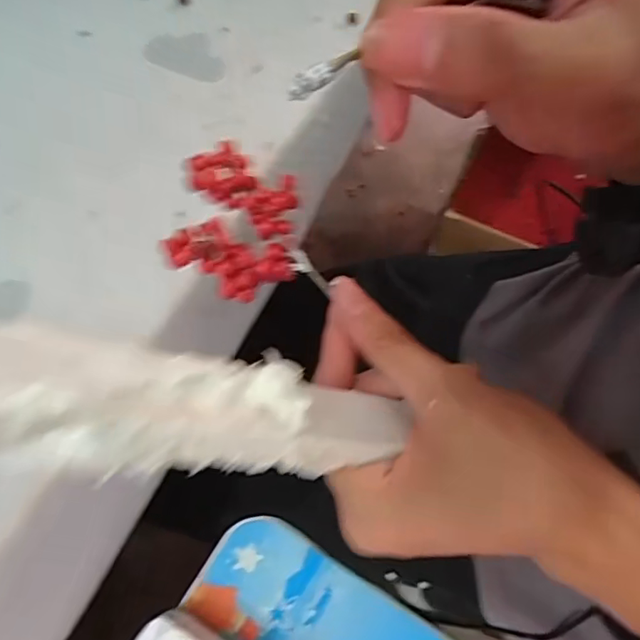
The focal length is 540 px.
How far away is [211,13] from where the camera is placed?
1.206 ft

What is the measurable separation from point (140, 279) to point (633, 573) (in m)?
0.261

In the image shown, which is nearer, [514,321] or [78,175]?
[78,175]

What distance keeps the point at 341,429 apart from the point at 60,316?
0.651 ft

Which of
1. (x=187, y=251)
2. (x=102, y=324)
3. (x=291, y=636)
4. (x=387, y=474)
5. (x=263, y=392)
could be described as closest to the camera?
(x=263, y=392)

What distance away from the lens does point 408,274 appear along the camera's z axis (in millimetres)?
480

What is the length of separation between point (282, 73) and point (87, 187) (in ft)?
0.475

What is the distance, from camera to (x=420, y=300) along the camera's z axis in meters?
0.479

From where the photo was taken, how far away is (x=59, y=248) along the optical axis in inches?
12.05

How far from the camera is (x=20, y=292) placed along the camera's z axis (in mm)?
299

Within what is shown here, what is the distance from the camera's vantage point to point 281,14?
369mm

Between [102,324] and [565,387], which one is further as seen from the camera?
[565,387]

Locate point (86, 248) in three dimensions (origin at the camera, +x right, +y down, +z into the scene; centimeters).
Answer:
(-13.3, -4.1, 30.5)

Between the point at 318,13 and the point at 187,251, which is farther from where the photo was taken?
the point at 318,13

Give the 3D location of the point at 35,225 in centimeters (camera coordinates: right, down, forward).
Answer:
(-16.5, -5.5, 31.1)

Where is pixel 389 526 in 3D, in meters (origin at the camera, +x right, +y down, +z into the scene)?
(0.024, 0.070, 0.183)

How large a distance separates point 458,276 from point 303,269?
28.4cm

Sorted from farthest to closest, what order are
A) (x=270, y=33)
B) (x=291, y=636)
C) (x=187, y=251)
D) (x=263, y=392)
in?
(x=291, y=636) > (x=270, y=33) > (x=187, y=251) > (x=263, y=392)

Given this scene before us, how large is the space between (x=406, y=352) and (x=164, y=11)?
0.312m

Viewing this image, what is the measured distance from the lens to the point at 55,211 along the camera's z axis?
314 millimetres

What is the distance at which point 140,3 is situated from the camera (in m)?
0.372

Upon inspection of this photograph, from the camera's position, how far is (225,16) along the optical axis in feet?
1.198

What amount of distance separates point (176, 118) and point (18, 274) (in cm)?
13.3
